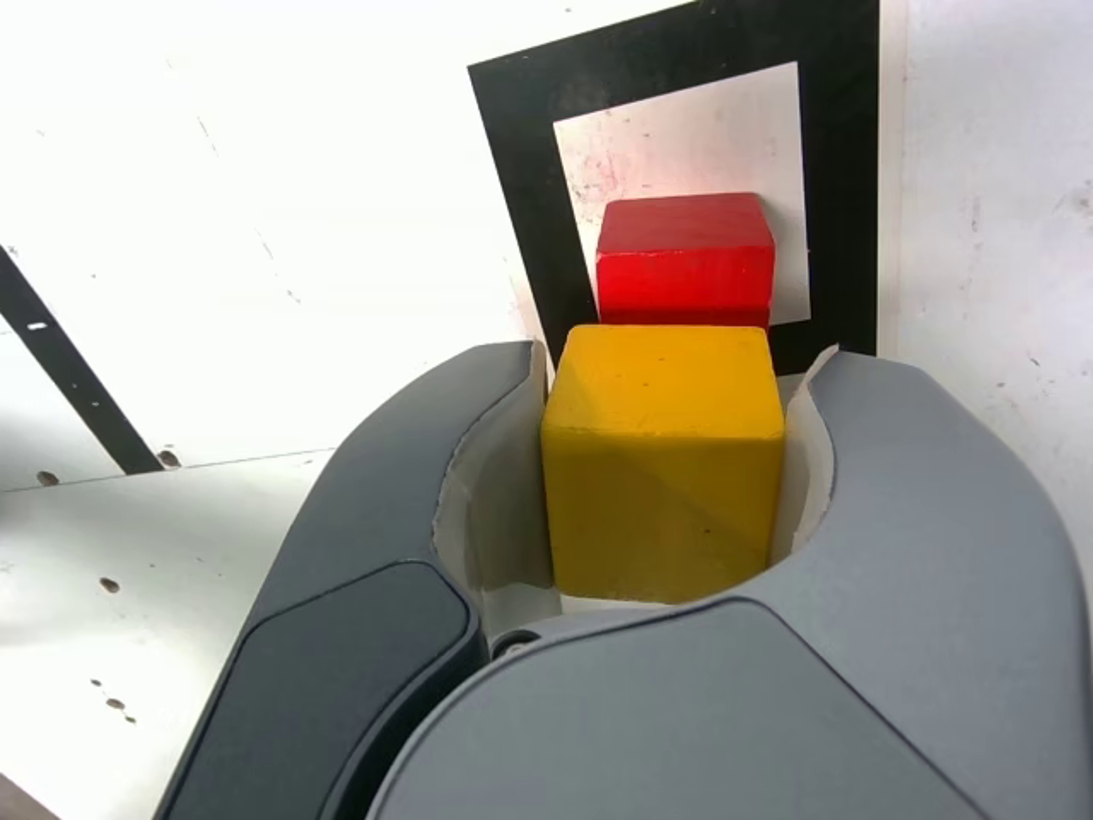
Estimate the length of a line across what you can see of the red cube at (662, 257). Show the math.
Real size: about 4.0 cm
Edge pixels: (597, 256), (776, 260)
Apparent size = sqrt((776 - 597)^2 + (260 - 256)^2) = 179 px
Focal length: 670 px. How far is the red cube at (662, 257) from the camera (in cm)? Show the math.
Distance from the camera = focal length * real size / apparent size = 670 * 4.0 / 179 = 15.0 cm
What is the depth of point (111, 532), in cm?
29.8
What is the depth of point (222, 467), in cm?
26.5
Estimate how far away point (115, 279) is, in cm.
22.1
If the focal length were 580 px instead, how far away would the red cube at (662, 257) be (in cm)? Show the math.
Distance from the camera = focal length * real size / apparent size = 580 * 4.0 / 179 = 13.0 cm
